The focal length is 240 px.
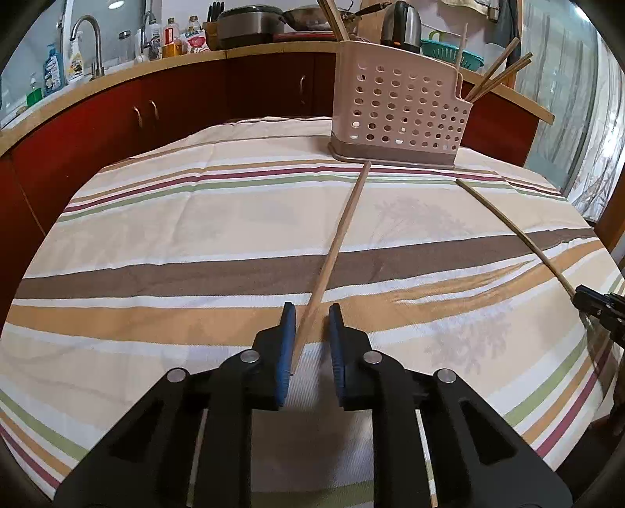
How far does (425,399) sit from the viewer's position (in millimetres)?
62

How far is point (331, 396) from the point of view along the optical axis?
0.098 meters

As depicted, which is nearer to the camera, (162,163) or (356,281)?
(356,281)

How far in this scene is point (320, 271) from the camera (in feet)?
0.494

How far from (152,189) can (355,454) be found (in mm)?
289

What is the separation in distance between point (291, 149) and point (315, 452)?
30.3 centimetres

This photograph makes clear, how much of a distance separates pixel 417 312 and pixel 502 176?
1.159ft

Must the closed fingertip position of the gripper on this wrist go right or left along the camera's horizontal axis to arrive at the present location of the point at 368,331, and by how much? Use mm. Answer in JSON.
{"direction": "right", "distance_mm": 31}

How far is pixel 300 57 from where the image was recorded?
571 millimetres

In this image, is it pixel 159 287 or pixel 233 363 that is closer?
pixel 233 363

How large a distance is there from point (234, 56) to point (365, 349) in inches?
37.59

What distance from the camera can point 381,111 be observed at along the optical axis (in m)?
0.226

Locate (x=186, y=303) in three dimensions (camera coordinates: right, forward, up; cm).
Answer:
(-7.5, 12.7, -3.1)

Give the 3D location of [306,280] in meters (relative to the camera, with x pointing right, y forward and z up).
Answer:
(-0.003, 0.145, -0.017)

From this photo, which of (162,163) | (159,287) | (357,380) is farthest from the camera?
(162,163)

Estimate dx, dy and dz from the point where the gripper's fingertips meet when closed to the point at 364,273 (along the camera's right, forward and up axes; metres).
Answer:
(0.033, 0.020, 0.021)

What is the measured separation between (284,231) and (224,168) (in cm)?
13.2

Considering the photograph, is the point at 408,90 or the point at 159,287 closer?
the point at 159,287

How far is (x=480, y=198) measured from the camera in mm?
232

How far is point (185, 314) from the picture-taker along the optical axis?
12.2cm

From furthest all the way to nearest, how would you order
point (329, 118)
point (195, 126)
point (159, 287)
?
point (195, 126)
point (329, 118)
point (159, 287)

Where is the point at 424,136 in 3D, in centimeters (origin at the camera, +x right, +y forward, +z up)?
(13.9, 25.0, 14.2)

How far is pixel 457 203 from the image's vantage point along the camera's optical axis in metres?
0.221

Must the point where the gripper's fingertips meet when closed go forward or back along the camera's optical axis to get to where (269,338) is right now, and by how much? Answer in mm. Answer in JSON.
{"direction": "back", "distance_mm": 44}

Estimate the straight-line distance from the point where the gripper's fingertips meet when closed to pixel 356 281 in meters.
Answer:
0.035

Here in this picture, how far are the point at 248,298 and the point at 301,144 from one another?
0.776 ft

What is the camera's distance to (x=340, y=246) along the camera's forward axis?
16.6 cm
